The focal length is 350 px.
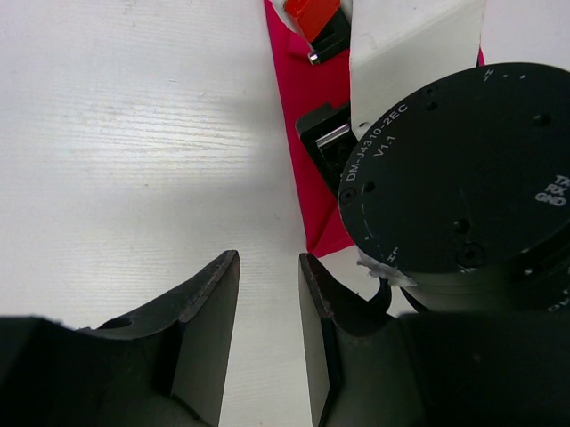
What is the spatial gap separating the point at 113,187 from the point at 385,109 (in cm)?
22.1

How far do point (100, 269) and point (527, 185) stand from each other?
0.297m

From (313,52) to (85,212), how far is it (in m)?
0.227

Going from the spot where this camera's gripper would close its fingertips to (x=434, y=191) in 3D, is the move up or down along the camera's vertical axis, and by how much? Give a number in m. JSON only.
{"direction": "up", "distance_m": 0.023}

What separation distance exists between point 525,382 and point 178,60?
30.2 centimetres

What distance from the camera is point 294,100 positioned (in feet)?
0.964

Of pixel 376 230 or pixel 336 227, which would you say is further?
pixel 336 227

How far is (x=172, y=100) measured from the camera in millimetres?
279

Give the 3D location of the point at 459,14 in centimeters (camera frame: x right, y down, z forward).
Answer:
(6.2, -7.1, 12.0)

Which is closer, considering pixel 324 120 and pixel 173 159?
pixel 324 120

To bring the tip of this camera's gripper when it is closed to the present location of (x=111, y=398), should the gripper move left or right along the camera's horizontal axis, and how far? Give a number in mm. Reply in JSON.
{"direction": "left", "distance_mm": 19}

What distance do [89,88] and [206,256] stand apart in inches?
6.34

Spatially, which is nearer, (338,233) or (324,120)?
(324,120)

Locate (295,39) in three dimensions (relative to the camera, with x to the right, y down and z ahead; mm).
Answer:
(11, -144, 276)

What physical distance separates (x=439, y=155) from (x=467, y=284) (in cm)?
3.2

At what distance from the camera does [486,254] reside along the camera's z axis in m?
0.067

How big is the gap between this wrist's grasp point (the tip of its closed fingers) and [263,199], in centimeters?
15.9

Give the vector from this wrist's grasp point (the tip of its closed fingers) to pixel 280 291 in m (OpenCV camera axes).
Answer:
(0.004, 0.049, 0.169)

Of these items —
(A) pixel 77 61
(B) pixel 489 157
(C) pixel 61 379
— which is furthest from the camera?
(A) pixel 77 61

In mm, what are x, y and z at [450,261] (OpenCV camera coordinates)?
(35, 9, 72)

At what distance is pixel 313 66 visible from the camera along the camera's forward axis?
291 mm

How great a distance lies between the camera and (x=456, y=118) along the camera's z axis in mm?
87

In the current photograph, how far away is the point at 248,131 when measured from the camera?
29.4 cm

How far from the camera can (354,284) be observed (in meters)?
0.332

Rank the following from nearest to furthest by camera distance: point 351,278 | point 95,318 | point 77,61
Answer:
point 77,61 < point 95,318 < point 351,278

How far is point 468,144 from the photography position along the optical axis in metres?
0.081

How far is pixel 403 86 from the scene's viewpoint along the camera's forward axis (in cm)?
14.3
